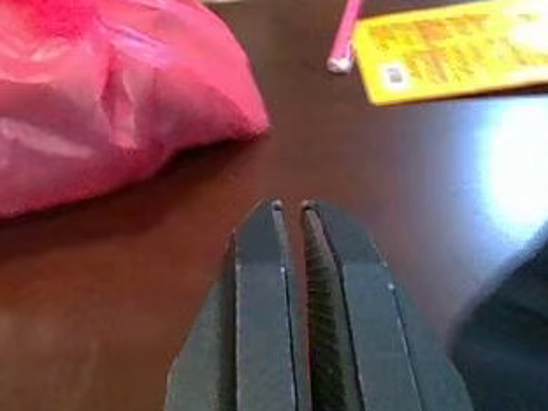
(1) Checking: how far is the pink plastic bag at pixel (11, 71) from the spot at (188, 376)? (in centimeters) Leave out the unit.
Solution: 22.8
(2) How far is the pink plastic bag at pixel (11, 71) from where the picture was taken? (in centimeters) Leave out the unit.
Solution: 27.0
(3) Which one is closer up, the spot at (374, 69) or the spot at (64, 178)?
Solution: spot at (64, 178)
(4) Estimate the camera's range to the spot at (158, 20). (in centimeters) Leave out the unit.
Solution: 31.0
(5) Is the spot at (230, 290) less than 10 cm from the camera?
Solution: Yes
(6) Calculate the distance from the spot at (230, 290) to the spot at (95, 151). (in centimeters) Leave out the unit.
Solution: 22.0
